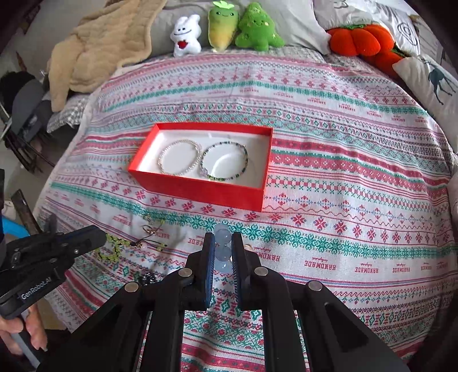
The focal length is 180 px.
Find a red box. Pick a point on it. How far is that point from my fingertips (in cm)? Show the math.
Where the fingertips would meet: at (225, 241), depth ≈ 12.9 cm
Red box: at (209, 191), depth ≈ 20.7 cm
Forward = object depth − fingertip depth = 20.7 − 12.9 = 7.8 cm
Right of the fingertips ≈ -1.9 cm
Down from the fingertips ≈ -3.8 cm
Total distance = √(forward² + right² + down²) = √(7.8² + (-1.9)² + (-3.8)²) = 8.9 cm
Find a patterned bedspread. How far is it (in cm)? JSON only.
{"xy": [355, 215], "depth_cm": 18.8}
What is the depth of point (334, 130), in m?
0.26
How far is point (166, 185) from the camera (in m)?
0.23
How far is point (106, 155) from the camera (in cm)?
31.2
